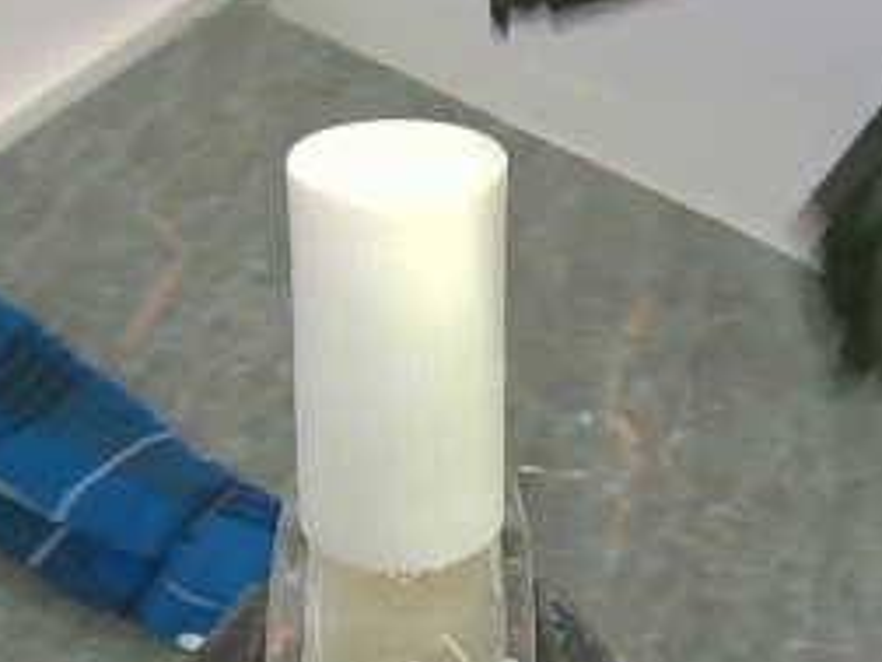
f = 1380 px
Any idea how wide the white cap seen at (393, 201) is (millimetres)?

Approximately 15 millimetres

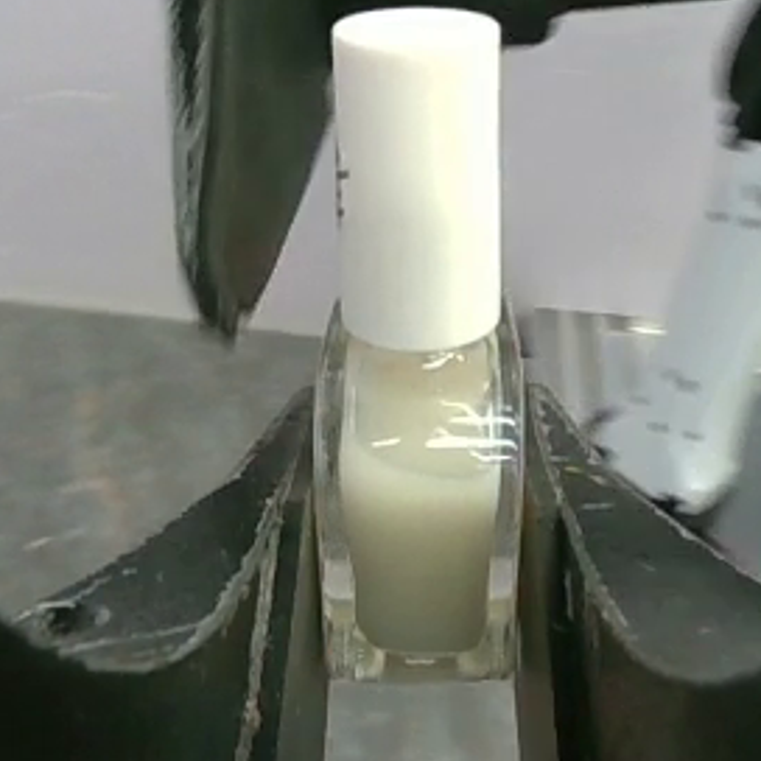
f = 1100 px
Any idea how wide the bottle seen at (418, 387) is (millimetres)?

Approximately 20 millimetres

